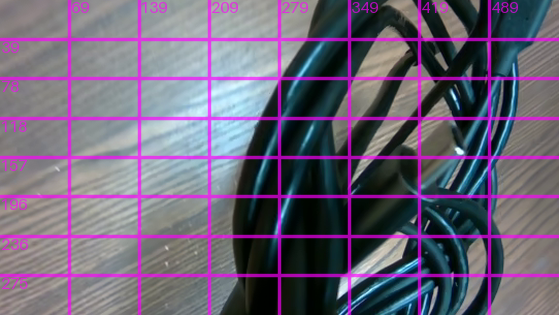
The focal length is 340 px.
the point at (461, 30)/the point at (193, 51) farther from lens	the point at (461, 30)
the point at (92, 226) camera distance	224 mm
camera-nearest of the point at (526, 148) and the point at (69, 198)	the point at (69, 198)
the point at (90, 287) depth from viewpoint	220 mm
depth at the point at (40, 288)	215 mm
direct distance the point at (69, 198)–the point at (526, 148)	368 mm
